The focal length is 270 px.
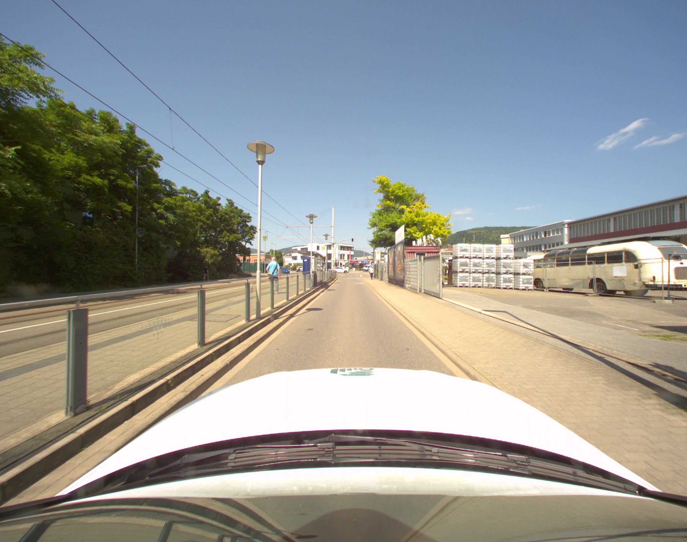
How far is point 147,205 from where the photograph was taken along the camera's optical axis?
21.6 m

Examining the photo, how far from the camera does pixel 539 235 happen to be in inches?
2700

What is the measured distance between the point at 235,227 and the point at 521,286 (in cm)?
3242

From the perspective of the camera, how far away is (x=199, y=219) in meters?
31.3

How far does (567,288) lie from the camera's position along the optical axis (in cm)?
1988

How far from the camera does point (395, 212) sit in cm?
3493

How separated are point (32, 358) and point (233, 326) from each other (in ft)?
9.60

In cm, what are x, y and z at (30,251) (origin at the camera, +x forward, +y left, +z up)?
(1586, 1807, 115)

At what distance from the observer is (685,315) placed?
8.68m

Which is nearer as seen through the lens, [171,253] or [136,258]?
[136,258]

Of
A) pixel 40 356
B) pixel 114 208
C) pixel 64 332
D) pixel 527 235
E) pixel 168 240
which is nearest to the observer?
pixel 40 356

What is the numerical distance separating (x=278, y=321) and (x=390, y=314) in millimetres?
3657

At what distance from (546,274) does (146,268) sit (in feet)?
102

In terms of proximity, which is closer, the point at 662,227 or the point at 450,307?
the point at 450,307

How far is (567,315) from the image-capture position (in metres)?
8.44

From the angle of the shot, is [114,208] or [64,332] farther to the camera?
[114,208]

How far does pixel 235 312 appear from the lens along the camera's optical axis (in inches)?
309

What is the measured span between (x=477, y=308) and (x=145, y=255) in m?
24.5

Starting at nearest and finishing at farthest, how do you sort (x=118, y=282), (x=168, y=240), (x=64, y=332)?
1. (x=64, y=332)
2. (x=118, y=282)
3. (x=168, y=240)

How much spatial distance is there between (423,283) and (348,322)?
843 cm

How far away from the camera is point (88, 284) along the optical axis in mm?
17223

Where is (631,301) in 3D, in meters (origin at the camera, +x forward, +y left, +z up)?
(11.87, -12.99, -1.34)

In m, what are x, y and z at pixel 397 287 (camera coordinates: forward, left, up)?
(19.41, -3.94, -1.15)
